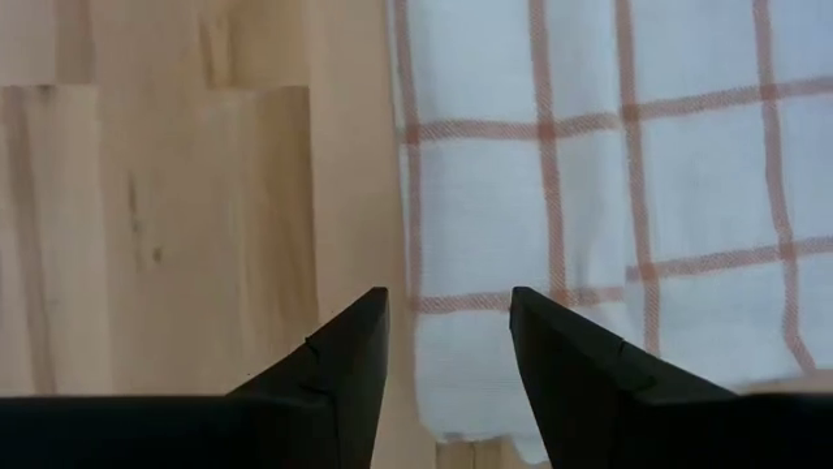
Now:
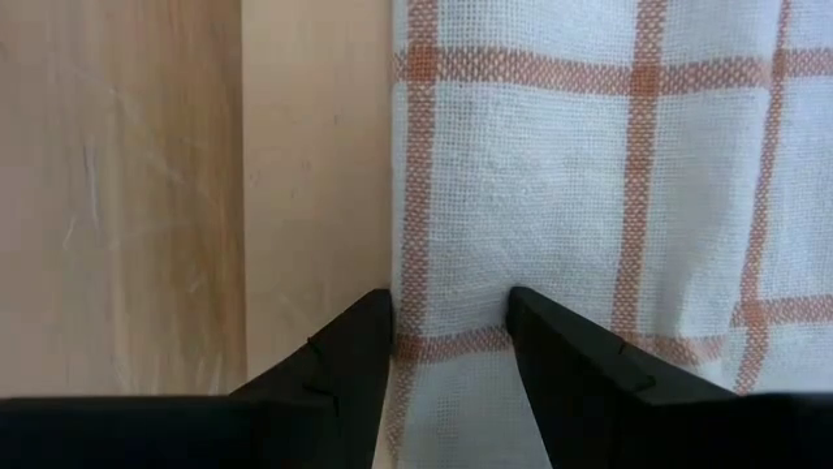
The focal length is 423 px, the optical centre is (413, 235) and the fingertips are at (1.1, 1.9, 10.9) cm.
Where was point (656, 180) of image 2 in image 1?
[563, 189]
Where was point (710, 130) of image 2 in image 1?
[588, 157]
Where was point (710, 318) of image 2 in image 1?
[608, 275]
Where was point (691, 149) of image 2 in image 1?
[580, 169]
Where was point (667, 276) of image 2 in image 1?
[580, 251]
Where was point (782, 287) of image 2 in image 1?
[667, 252]
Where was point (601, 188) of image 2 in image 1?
[530, 196]
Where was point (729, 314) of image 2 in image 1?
[622, 272]
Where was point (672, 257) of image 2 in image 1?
[581, 238]
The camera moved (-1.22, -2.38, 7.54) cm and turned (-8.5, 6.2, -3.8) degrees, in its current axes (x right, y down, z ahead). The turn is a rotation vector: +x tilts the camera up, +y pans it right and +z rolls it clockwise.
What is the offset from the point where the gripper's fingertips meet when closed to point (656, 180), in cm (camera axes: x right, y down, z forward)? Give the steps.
In image 1: (563, 189)
Lens distortion: small
Corrected for the turn = (563, 189) rotated by (8.5, -6.2, 3.8) degrees = (521, 135)
Disparity in x = 521 - 656 = -135 px
Pixels from centre = 521 - 413 = 108 px
Depth = (focal length * move right - pixels from centre * move ahead) / disparity = (423 * (-1.22) - 108 * 7.54) / (-135) = (-516.06 - 814.32) / (-135) = -1330.38 / (-135) = 9.9 cm
Right of the camera = (x - centre x) * depth / focal length = (656 - 413) * 9.9 / 423 = 5.7 cm
Down from the camera = (y - centre y) * depth / focal length = (180 - 235) * 9.9 / 423 = -1.3 cm
Offset = (right, down, depth) - fingertips = (5.7, -1.3, 9.9) - (1.1, 1.9, 10.9) = (4.6, -3.2, -1.0) cm
Between the fingers? no
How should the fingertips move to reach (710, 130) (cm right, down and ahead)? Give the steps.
In image 1: (588, 157)
Lens distortion: small
Corrected for the turn = (588, 157) rotated by (8.5, -6.2, 3.8) degrees = (549, 105)
Disparity in x = 549 - 710 = -161 px
Pixels from centre = 549 - 413 = 136 px
Depth = (focal length * move right - pixels from centre * move ahead) / disparity = (423 * (-1.22) - 136 * 7.54) / (-161) = (-516.06 - 1025.44) / (-161) = -1541.5 / (-161) = 9.6 cm
Right of the camera = (x - centre x) * depth / focal length = (710 - 413) * 9.6 / 423 = 6.7 cm
Down from the camera = (y - centre y) * depth / focal length = (130 - 235) * 9.6 / 423 = -2.4 cm
Offset = (right, down, depth) - fingertips = (6.7, -2.4, 9.6) - (1.1, 1.9, 10.9) = (5.6, -4.3, -1.3) cm
Between the fingers? no
